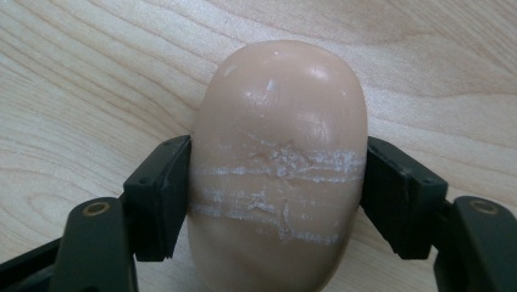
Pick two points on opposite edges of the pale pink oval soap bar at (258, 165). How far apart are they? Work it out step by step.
True span ≈ 5.2 cm
Edge pixels: (190, 163), (362, 170)
Span in the image = √((362 - 190)² + (170 - 163)²) = 172 px
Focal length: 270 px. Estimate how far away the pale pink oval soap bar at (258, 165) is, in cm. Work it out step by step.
Depth = focal length · true span / span in the image = 270 · 5.2 / 172 = 8.2 cm
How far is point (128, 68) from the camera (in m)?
0.101
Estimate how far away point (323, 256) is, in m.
0.077
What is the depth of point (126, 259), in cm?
5.0
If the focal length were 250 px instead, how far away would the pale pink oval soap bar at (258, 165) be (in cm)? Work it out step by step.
Depth = focal length · true span / span in the image = 250 · 5.2 / 172 = 7.6 cm
